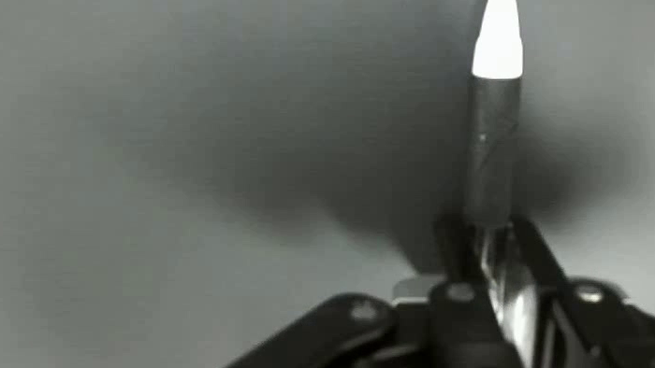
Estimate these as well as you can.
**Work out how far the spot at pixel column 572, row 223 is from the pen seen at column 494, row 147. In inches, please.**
1.2 inches

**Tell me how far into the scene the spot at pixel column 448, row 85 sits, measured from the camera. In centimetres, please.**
15.9 centimetres

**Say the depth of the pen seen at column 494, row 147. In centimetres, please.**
15.9 centimetres

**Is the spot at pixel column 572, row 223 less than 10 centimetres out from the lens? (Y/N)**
N

